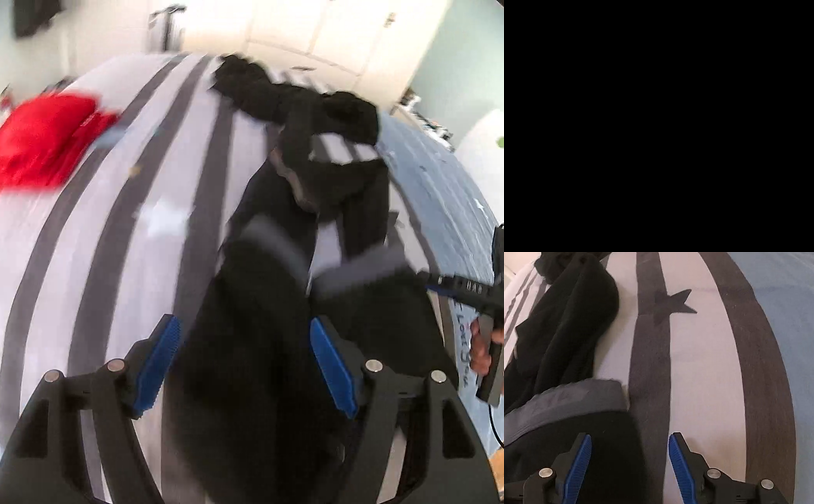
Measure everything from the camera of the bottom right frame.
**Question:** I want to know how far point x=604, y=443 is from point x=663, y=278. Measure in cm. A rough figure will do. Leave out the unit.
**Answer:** 21

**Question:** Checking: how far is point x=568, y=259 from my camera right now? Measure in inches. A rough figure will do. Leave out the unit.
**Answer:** 13

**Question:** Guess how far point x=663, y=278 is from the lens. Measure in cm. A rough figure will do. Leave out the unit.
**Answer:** 22

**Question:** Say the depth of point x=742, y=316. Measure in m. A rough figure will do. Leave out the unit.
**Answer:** 0.16

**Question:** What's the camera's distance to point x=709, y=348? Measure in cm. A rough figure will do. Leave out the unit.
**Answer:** 16

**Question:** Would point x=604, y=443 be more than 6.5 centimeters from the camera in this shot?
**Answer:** yep

